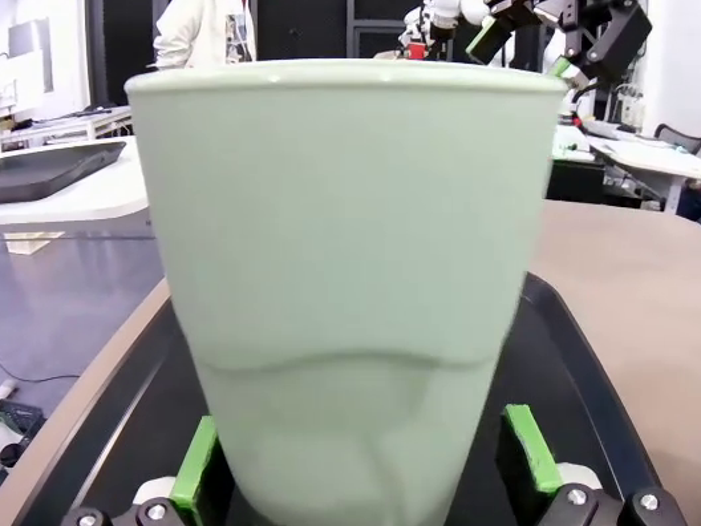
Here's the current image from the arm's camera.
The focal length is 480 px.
[request] How far from the tumbler at (355, 296) is point (372, 31), in cm? A rough figure will do.
[reply] 448 cm
[request] What is the depth value of the tumbler at (355, 296), in cm? A rough figure will do.
[reply] 7 cm
[request] Which of point (660, 57) and point (639, 152) is at the front, depth-wise?
[reply] point (639, 152)
[request] What depth would a depth sensor at the camera report for point (570, 164), in cm? A rough figure will do.
[reply] 143 cm
[request] Am I right that point (632, 225) is closer to the camera than point (7, 524), or not? Yes or no?
[reply] no
[request] What's the distance between point (7, 524) and point (550, 332), in cm? A rough figure will do.
[reply] 32 cm
